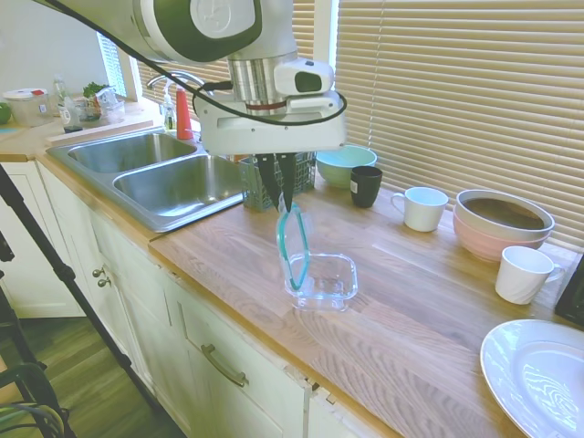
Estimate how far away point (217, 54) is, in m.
0.357
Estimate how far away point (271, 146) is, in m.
0.485
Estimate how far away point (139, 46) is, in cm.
39.0
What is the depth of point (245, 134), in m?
0.482
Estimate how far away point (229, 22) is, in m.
0.344
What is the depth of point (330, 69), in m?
0.433
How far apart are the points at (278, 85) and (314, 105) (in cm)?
5.3
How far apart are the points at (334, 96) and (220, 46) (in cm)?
14.7
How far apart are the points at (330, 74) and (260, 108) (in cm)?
9.4
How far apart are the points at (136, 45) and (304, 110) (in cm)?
20.3
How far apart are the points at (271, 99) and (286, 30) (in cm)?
7.8
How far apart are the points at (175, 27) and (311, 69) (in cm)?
15.7
